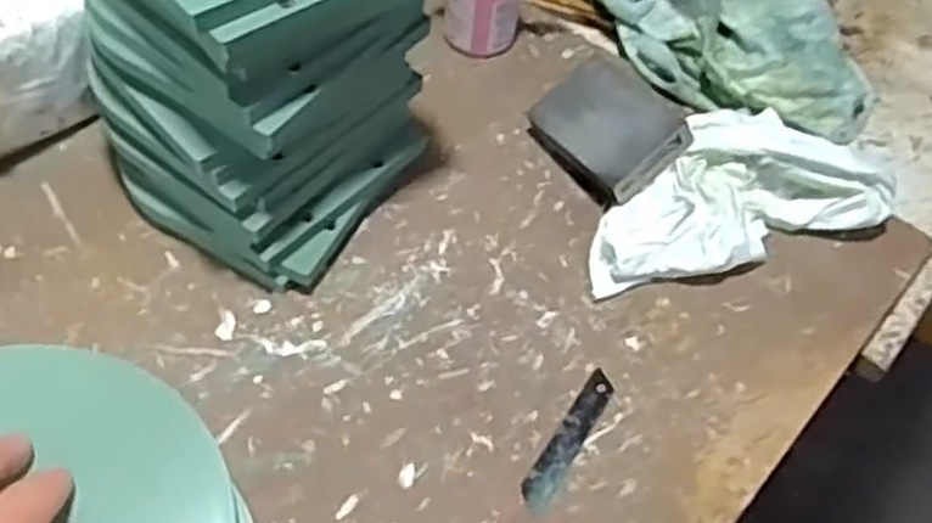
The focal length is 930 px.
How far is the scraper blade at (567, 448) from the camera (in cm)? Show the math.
Edges: (607, 378), (527, 506)
Physical span ~ 8.8 cm
Apparent span = sqrt((607 - 527)**2 + (506 - 378)**2) = 151 px
Distance from the camera = focal length * physical span / apparent span = 930 * 8.8 / 151 = 54.2 cm
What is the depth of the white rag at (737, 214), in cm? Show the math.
Edges: (588, 256), (895, 187)
Physical span ~ 22.0 cm
Apparent span = sqrt((895 - 588)**2 + (256 - 187)**2) = 315 px
Distance from the camera = focal length * physical span / apparent span = 930 * 22.0 / 315 = 65.0 cm
